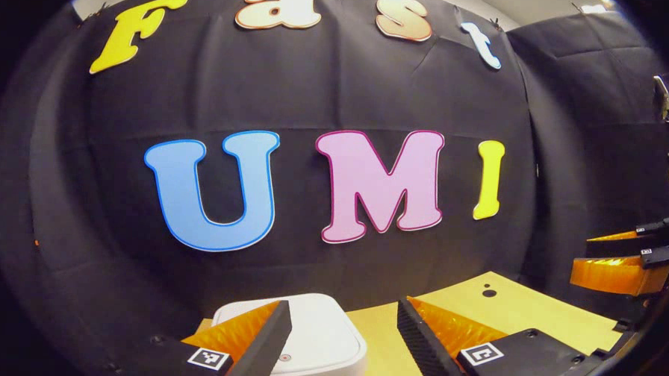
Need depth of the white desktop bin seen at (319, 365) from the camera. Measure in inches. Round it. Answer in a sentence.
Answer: In camera coordinates, the white desktop bin seen at (319, 365) has a depth of 8 inches.
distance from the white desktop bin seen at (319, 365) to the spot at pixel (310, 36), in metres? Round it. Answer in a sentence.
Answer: A string stretched from the white desktop bin seen at (319, 365) to the spot at pixel (310, 36) would measure 0.77 metres.
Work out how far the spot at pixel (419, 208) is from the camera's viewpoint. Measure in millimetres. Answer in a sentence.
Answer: From where the picture was taken, the spot at pixel (419, 208) is about 636 millimetres away.
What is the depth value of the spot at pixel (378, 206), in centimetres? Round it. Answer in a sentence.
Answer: The spot at pixel (378, 206) is at a depth of 61 centimetres.
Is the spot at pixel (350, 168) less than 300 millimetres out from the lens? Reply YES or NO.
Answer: NO
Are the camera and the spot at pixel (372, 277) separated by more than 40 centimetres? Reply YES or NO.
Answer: YES
